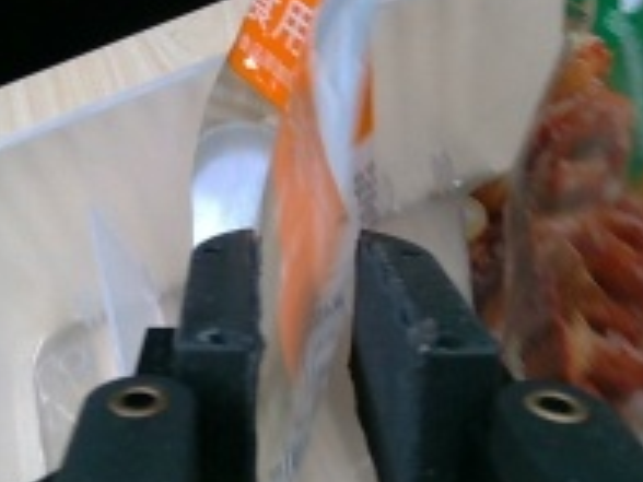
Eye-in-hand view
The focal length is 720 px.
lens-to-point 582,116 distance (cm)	19.9
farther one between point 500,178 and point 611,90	point 500,178
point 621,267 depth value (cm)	16.0
